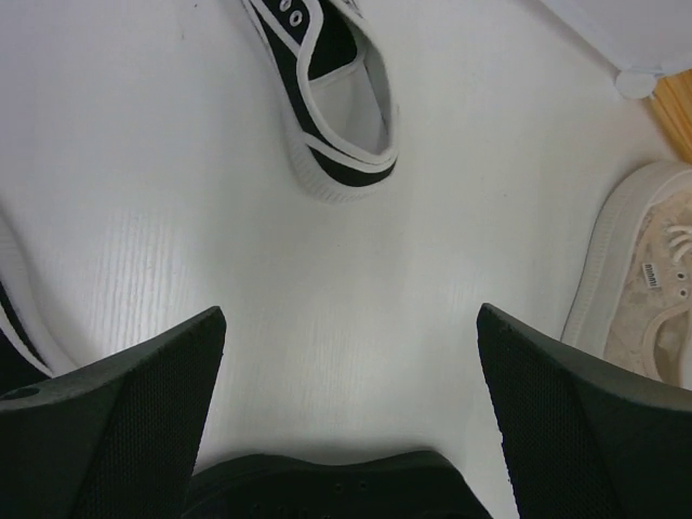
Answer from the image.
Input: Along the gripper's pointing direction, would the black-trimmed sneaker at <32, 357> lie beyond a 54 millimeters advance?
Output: nope
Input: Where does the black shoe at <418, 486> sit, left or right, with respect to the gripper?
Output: right
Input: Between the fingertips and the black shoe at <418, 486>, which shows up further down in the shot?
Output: the black shoe at <418, 486>
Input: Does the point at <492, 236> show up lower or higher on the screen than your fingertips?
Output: higher
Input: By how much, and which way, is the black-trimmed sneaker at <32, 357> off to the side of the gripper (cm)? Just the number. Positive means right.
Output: -18.5
